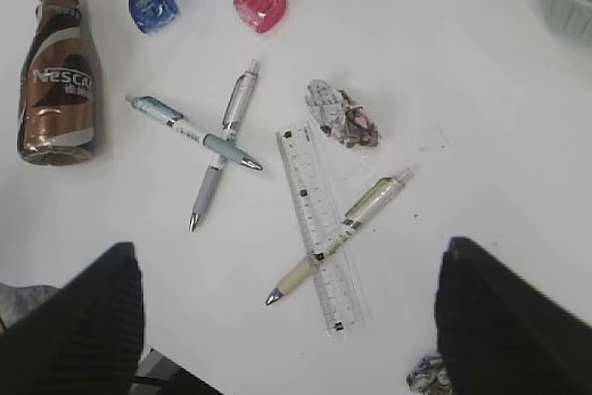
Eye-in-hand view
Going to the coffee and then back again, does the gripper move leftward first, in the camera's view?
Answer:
Yes
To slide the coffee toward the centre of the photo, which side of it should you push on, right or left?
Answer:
Left
